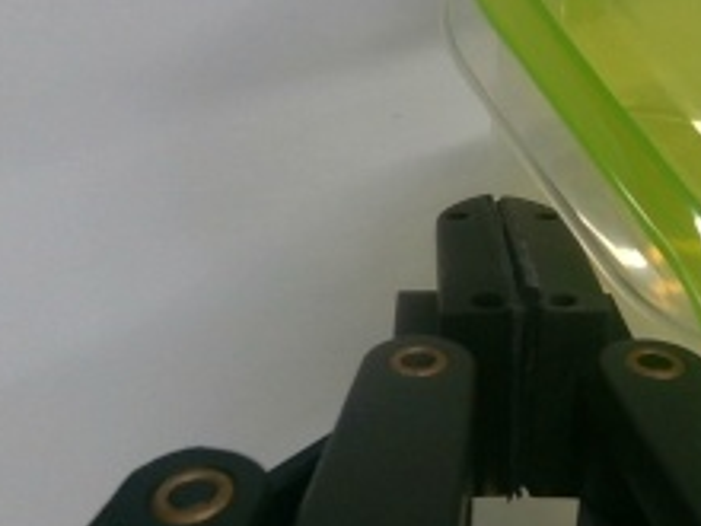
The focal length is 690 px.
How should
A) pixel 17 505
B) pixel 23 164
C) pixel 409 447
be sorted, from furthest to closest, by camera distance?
pixel 23 164, pixel 17 505, pixel 409 447

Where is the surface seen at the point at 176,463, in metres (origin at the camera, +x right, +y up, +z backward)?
(-0.016, -0.019, -0.067)

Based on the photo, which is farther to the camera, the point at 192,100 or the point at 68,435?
the point at 192,100

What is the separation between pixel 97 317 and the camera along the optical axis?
13.2cm

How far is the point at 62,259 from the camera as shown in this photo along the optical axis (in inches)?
5.42

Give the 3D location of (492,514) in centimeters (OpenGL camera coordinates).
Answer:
(2.4, -4.2, -11.3)

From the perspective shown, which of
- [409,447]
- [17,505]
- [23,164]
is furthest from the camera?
[23,164]

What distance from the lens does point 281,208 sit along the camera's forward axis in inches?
5.57

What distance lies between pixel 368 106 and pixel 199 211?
0.139ft

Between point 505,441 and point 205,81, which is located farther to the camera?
point 205,81

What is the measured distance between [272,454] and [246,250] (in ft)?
0.13

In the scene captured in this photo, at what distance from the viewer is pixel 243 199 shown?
5.61 inches

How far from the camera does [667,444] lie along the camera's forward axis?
0.200 ft

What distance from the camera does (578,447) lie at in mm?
81

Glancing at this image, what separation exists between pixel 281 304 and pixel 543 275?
0.187 ft

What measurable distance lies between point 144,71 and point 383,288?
72 mm

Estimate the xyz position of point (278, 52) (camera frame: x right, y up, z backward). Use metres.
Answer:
(-0.015, 0.047, -0.159)

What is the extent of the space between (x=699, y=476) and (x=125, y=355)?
100mm

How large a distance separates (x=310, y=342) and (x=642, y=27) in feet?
0.38

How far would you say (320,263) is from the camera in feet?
0.45

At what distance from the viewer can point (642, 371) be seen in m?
0.07

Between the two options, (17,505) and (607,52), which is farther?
(607,52)

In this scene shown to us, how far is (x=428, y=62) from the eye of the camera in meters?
0.16
